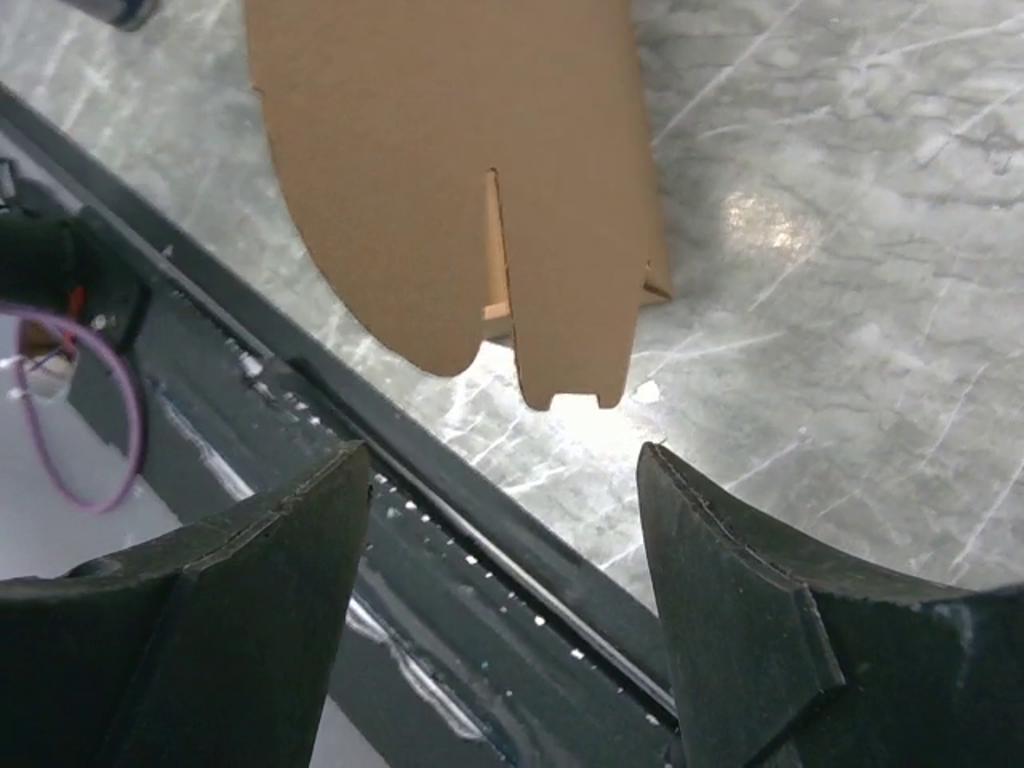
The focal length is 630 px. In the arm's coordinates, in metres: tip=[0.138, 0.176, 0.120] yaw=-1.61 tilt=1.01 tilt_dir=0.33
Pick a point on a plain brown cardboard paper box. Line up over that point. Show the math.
Plain brown cardboard paper box: pixel (400, 184)
Going straight down, the gripper lands at: (659, 436)
Offset right in the picture ~ 0.014 m, after correcting for the viewing angle (in raw pixels, the point is left of the landing spot)
Offset up in the picture ~ 0.048 m
Picture right, in the arm's axes = (cos(yaw), sin(yaw)) = (cos(-1.61), sin(-1.61)) = (-0.039, -0.999)
Picture up, in the arm's axes = (-sin(yaw), cos(yaw)) = (0.999, -0.039)
Move = offset right * picture right + offset up * picture up = 0.014 * (-0.039, -0.999) + 0.048 * (0.999, -0.039) = (0.047, -0.016) m
Target = tip + move = (0.138, 0.176) + (0.047, -0.016) = (0.185, 0.160) m
Length of the move = sqrt(0.047**2 + (-0.016)**2) = 0.050 m
Lined up to begin with (within 0.02 m)? 0.050 >= 0.02, so no
